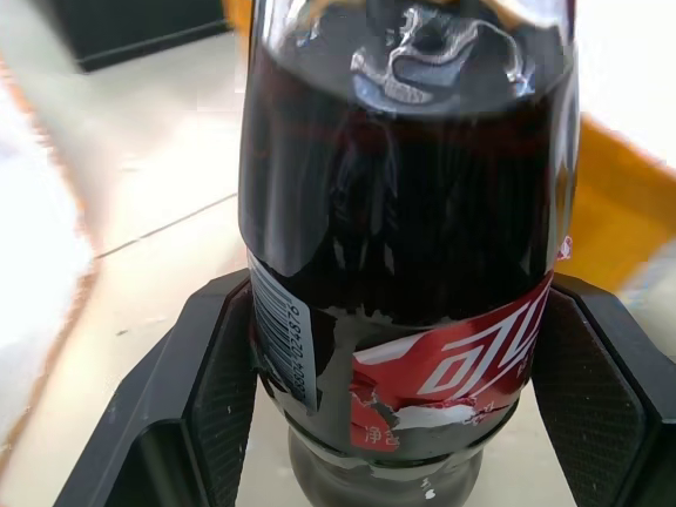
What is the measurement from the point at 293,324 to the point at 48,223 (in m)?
0.154

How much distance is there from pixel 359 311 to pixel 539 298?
28 millimetres

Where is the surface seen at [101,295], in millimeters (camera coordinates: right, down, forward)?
(-101, 18, 199)

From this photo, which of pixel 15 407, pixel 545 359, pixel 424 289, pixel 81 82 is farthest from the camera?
pixel 81 82

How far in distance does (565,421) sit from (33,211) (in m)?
0.181

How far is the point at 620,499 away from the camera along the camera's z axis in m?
0.062

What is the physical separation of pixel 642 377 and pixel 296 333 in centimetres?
4.7

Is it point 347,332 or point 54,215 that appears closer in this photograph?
point 347,332

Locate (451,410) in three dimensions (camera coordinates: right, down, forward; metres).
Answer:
(0.017, 0.023, 0.069)

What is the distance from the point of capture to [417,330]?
0.198ft

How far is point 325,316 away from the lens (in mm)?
62

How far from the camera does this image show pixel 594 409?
6.7 cm

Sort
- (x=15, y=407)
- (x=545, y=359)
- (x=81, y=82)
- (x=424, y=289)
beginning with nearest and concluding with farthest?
1. (x=424, y=289)
2. (x=545, y=359)
3. (x=15, y=407)
4. (x=81, y=82)

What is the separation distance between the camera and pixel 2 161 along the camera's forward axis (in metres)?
0.157

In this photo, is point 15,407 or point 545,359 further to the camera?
point 15,407

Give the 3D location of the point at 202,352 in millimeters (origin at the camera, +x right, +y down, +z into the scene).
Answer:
(-19, 14, 67)

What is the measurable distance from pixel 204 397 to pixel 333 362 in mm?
18

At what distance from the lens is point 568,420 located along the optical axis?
0.074 metres

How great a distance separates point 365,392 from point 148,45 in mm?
345

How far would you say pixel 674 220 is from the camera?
0.103m

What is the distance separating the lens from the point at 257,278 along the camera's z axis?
0.227 ft

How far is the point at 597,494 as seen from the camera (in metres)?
0.066

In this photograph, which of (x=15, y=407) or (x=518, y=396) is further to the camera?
(x=15, y=407)
